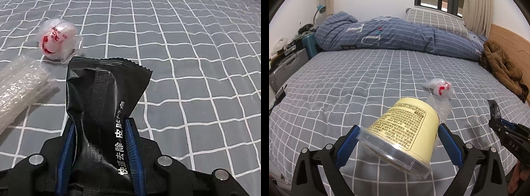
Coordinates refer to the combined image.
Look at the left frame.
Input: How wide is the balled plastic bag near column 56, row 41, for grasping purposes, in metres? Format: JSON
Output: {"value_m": 0.059}
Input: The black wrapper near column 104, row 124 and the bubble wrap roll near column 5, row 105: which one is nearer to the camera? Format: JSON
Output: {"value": "black wrapper"}
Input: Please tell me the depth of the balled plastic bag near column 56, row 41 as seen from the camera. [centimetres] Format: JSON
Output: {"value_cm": 24.7}
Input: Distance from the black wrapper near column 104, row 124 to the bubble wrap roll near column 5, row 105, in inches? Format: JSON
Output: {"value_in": 5.5}
